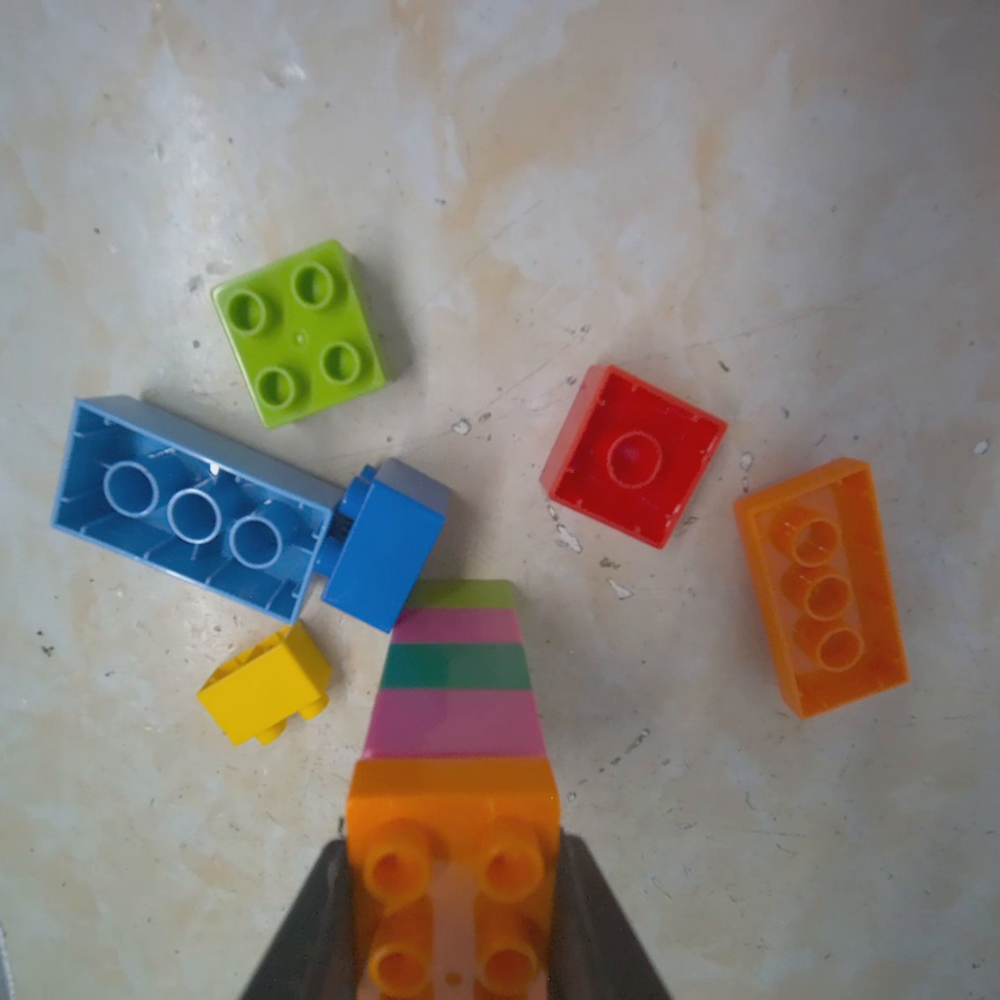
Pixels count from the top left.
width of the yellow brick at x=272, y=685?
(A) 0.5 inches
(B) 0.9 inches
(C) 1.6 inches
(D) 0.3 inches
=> B
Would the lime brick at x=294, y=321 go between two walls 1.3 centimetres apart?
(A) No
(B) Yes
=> A
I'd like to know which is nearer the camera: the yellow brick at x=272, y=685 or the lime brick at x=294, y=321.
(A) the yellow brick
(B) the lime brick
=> B
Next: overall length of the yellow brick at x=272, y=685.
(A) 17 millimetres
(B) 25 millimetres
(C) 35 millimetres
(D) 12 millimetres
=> C
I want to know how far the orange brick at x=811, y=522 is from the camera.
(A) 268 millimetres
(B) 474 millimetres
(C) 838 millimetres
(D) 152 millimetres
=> D
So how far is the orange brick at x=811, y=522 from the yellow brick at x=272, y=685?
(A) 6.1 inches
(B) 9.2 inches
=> A
